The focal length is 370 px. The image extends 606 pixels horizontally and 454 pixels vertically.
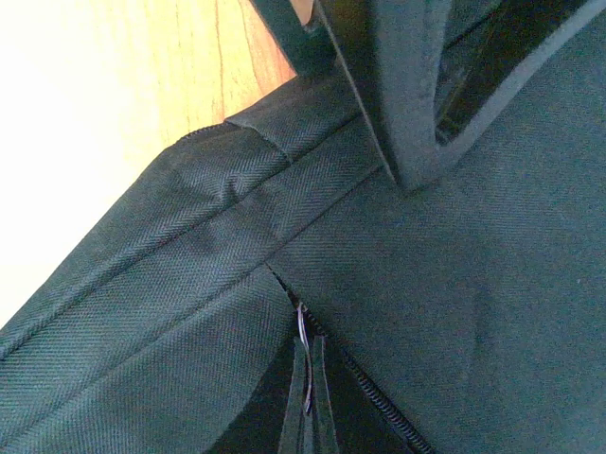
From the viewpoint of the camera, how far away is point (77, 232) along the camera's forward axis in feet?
0.545

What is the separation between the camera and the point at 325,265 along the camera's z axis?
0.334 ft

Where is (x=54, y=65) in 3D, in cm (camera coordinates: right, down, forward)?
(-10.8, -7.0, 15.9)

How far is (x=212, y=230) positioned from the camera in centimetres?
9.3

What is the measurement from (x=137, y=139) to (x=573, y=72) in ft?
0.606

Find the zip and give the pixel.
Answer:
[378,402]

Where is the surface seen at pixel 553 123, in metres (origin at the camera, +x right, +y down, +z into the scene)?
(0.093, -0.039, 0.137)

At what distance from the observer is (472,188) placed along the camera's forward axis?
12.1cm

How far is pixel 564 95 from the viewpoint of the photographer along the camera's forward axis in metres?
0.139

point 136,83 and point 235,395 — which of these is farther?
point 136,83

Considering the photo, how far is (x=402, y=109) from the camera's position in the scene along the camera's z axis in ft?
0.209

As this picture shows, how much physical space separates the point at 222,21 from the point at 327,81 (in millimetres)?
92

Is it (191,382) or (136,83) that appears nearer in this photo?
(191,382)

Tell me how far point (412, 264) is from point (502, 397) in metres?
0.061

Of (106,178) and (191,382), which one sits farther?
(106,178)

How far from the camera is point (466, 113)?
0.267 ft

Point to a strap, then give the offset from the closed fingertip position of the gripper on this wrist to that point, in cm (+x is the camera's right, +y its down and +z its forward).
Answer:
[393,95], offset (1.3, -5.5, -3.6)

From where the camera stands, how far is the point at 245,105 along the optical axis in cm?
18.9

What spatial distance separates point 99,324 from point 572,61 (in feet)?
0.598
